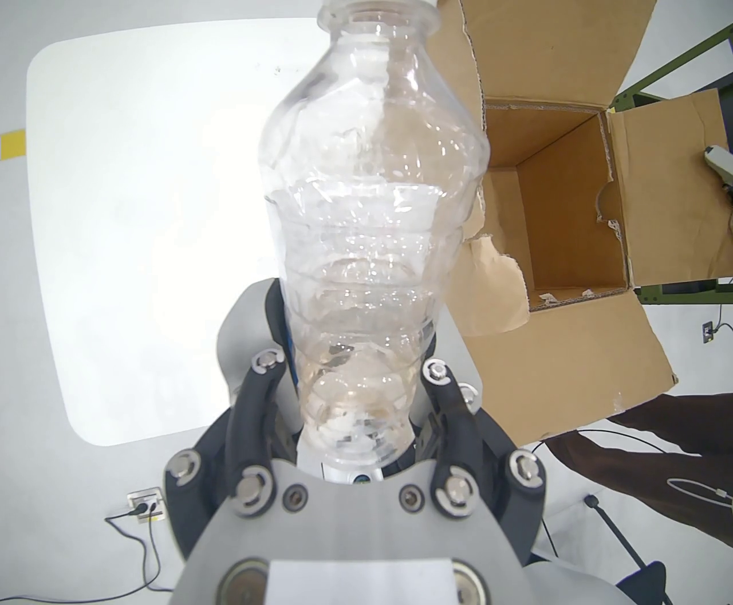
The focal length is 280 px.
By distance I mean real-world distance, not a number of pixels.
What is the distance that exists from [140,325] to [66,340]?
3.99 inches

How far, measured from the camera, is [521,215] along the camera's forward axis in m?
0.441

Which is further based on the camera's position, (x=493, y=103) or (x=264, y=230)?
(x=264, y=230)

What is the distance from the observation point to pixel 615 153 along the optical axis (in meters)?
0.296

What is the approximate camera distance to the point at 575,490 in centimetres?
124.2

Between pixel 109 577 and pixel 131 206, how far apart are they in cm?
133.1

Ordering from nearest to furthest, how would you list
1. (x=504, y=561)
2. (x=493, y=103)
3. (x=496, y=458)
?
(x=504, y=561) → (x=496, y=458) → (x=493, y=103)

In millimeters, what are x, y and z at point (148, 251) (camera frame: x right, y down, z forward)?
(-289, -74, 368)

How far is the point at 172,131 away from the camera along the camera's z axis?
37.1 centimetres

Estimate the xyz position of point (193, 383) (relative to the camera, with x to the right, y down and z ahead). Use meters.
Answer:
(-0.231, 0.112, 0.382)

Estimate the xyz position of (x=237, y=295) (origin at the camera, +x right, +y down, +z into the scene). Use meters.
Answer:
(-0.171, -0.014, 0.392)

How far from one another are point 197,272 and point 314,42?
0.402 m

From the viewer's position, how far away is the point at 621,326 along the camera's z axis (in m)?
0.293

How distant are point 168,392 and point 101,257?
20.7 cm

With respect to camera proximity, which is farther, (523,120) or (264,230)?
(264,230)

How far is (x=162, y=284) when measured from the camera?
373 millimetres

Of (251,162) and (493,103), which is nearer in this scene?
(493,103)

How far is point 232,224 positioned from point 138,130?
0.186 meters

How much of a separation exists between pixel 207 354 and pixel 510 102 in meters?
0.489

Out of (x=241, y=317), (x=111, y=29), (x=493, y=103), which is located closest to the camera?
(x=241, y=317)

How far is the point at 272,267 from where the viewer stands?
0.401 metres

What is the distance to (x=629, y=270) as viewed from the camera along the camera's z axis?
309 mm

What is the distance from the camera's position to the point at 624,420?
2.901 ft
